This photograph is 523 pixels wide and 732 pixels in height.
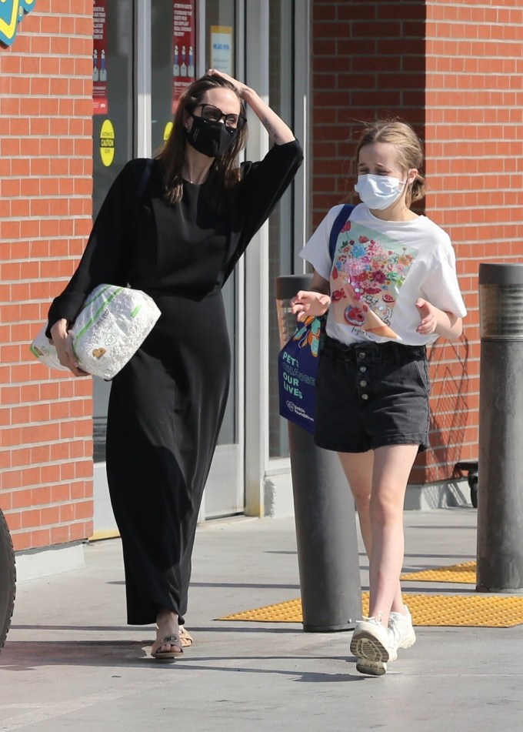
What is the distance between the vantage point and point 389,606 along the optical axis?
11.6m

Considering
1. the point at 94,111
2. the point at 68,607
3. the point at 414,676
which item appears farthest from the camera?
the point at 94,111

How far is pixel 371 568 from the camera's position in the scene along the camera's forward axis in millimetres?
11711

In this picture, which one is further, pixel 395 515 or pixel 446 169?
pixel 446 169

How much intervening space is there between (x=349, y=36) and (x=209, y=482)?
107 inches

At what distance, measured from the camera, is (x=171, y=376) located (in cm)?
1224

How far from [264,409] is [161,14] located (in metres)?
2.40

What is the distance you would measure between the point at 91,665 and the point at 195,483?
77cm

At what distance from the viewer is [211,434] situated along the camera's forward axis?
12.5 metres

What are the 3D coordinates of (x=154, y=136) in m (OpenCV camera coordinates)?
(-0.54, -1.15, 17.75)

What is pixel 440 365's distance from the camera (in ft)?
64.3

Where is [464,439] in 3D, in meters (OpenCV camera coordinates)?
(1.15, 0.42, 20.16)

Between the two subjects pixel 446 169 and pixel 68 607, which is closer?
pixel 68 607

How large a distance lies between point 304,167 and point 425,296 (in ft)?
25.8

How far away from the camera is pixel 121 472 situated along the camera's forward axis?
480 inches

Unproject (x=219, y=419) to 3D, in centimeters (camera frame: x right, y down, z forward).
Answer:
(-15, 19, 1257)

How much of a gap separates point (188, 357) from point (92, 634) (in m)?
1.49

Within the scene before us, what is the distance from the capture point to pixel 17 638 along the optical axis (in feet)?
43.0

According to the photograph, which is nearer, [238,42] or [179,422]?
[179,422]

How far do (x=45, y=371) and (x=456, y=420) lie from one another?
504 centimetres

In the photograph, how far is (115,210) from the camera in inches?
477

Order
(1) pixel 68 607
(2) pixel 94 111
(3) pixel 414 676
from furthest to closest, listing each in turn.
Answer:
(2) pixel 94 111 → (1) pixel 68 607 → (3) pixel 414 676

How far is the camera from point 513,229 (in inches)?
811
